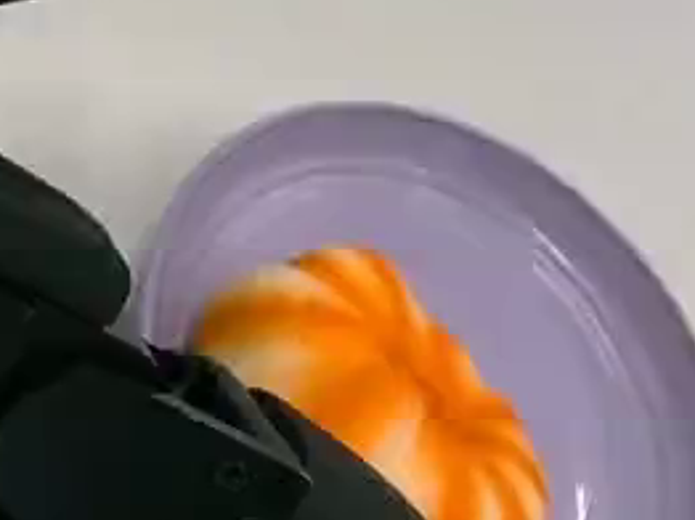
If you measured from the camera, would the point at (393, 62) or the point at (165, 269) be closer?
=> Of the point at (393, 62) and the point at (165, 269), the shallower in depth is the point at (165, 269).
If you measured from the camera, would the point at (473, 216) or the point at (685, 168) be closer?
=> Of the point at (473, 216) and the point at (685, 168), the shallower in depth is the point at (473, 216).
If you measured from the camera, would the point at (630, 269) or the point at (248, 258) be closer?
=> Of the point at (630, 269) and the point at (248, 258), the shallower in depth is the point at (248, 258).
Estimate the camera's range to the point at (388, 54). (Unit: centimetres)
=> Seen from the camera, the point at (388, 54) lies at a depth of 40.6 cm.
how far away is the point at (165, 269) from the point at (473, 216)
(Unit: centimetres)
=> The estimated distance from the point at (165, 269) to the point at (473, 216) is 12.4 cm.
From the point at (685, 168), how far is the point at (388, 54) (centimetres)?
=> Straight-line distance, the point at (685, 168) to the point at (388, 54): 14.4 cm.
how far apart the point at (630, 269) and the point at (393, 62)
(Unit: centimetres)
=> The real-world distance between the point at (630, 269) and the point at (393, 62) is approximately 12.0 cm.
